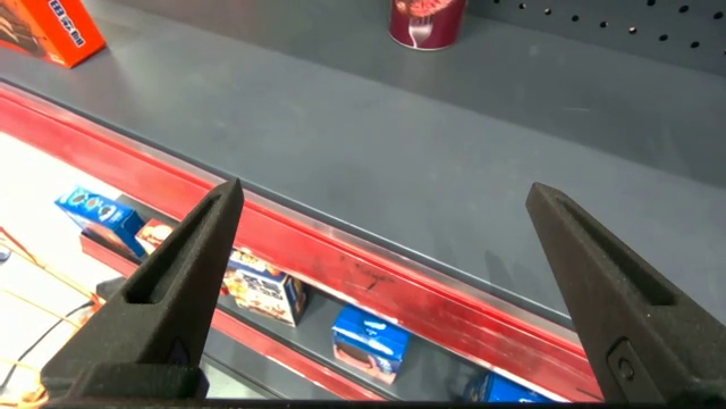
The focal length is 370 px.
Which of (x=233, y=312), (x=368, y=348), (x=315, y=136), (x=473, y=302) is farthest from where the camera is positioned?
(x=233, y=312)

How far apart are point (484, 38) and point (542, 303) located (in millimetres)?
260

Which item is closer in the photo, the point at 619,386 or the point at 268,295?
the point at 619,386

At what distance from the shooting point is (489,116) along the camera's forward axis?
0.290m

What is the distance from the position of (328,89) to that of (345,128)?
0.047 metres

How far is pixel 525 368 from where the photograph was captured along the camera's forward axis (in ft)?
0.707

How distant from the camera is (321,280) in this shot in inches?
9.60

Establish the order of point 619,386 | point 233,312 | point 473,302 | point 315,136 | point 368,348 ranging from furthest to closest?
point 233,312 > point 368,348 > point 315,136 > point 473,302 > point 619,386

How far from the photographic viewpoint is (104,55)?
30.5 centimetres

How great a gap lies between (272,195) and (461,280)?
0.122 meters

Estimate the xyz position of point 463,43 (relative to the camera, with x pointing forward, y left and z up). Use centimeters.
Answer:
(34.6, -9.4, 15.0)

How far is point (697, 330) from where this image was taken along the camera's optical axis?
2.84 inches

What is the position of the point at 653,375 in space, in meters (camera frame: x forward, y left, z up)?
(0.071, -0.055, -0.032)

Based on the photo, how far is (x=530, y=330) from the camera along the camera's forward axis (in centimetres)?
19.8

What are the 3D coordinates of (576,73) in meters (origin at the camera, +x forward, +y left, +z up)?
(0.323, -0.185, 0.115)

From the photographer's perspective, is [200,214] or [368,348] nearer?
[200,214]

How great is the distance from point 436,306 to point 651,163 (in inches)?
7.64

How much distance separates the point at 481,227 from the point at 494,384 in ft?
0.889

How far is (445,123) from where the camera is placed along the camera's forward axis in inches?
11.18

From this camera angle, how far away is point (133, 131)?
25.4 centimetres

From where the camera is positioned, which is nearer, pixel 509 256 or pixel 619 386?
pixel 619 386

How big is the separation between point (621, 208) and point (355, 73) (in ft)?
0.716

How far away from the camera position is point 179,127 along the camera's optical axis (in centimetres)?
26.0
